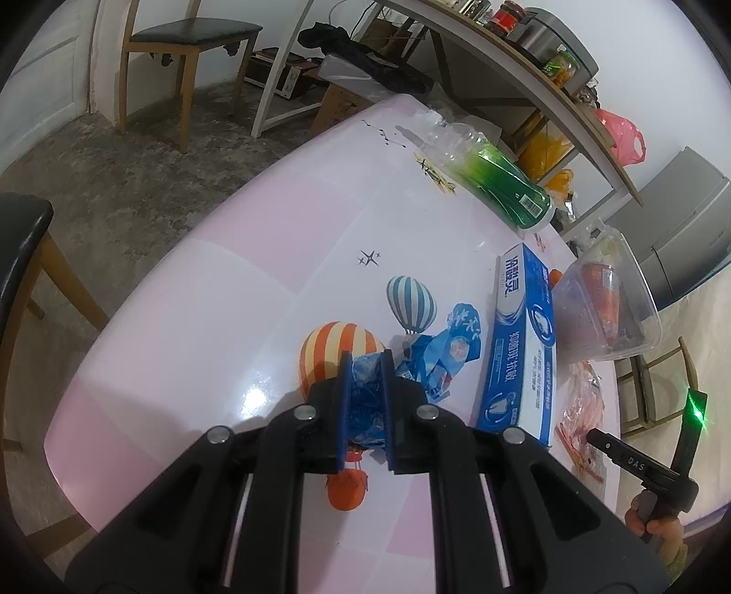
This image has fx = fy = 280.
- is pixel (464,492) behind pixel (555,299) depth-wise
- no
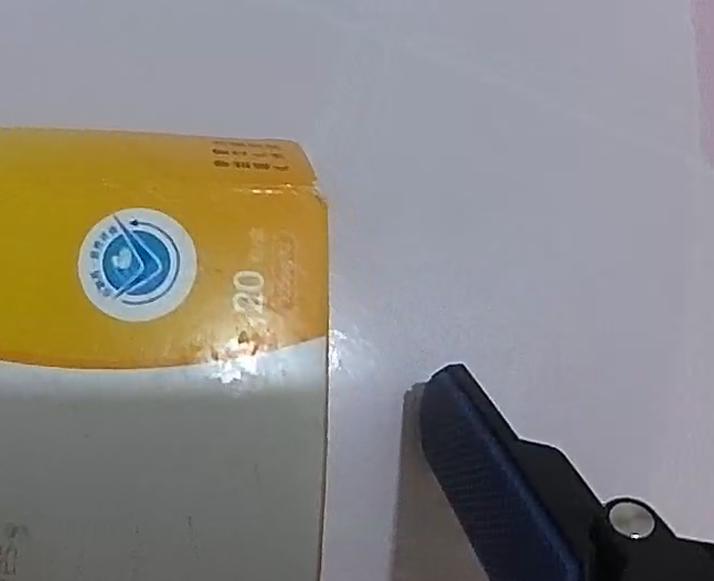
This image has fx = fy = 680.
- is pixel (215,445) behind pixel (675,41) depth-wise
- no
